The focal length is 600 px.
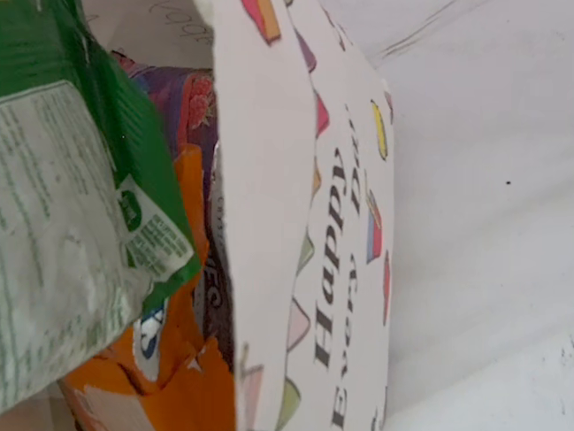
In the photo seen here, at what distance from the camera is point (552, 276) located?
329mm

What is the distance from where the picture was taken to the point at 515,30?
1.170 ft

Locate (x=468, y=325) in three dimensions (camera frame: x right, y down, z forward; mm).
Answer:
(93, 51, 334)

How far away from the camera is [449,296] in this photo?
0.339 metres

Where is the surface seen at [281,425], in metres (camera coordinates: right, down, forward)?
(-0.002, 0.035, 0.114)

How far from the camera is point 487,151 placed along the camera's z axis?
34.8 cm

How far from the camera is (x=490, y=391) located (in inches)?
12.86

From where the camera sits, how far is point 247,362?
0.093 m

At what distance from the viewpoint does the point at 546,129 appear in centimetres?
34.2

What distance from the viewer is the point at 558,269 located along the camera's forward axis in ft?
1.077

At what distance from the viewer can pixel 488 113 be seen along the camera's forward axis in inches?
13.84
